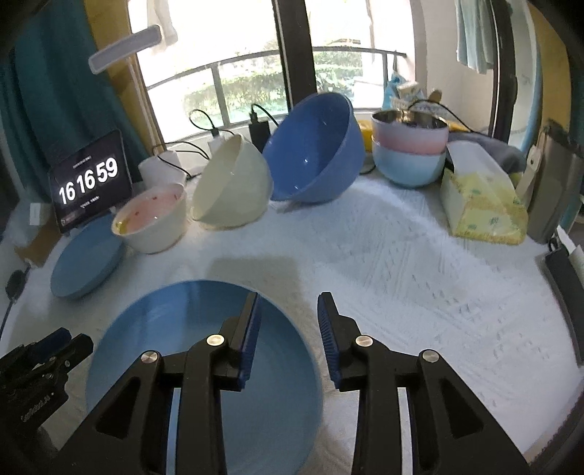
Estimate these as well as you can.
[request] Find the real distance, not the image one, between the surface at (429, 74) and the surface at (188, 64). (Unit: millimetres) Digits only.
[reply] 2166
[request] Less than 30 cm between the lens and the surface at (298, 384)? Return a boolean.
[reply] True
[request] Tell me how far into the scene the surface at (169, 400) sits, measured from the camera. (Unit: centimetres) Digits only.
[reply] 6
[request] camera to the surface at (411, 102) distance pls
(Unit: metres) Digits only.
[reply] 0.31
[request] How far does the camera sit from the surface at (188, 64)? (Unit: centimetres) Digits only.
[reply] 131
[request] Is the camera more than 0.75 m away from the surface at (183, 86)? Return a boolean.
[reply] True
